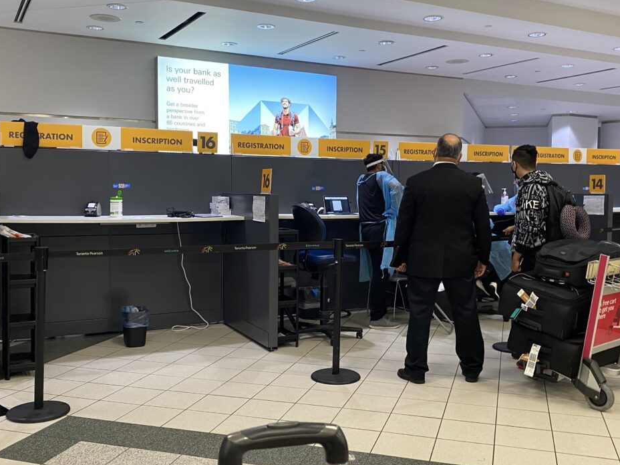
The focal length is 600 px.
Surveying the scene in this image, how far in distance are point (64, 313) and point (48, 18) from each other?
3549mm

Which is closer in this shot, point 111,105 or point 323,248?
point 323,248

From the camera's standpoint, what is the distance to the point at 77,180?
15.8ft

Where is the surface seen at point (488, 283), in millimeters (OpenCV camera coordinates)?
(1759, 503, 5941)

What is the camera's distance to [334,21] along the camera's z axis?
6.75 m

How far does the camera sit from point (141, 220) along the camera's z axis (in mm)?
4489

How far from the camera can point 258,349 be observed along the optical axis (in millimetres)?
4511

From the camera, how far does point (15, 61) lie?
7.00 meters

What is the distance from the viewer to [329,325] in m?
4.88

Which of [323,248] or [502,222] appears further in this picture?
[502,222]

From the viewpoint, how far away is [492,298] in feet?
19.8

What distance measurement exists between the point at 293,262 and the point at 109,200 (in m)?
1.59

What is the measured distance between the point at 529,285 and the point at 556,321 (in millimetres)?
257

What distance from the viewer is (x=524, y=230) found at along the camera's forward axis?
4031 mm

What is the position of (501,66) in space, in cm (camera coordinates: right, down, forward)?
(290, -251, 909)

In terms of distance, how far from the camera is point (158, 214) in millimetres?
5133

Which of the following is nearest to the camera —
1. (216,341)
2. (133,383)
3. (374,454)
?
(374,454)

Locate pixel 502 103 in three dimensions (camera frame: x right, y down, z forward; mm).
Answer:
(3911, -2610, 12187)

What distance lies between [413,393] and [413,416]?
0.38 metres

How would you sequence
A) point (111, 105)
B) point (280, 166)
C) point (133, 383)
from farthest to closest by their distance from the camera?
point (111, 105)
point (280, 166)
point (133, 383)

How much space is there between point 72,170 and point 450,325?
3.42 meters

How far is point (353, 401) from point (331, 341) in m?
1.35

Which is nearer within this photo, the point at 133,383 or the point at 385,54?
the point at 133,383
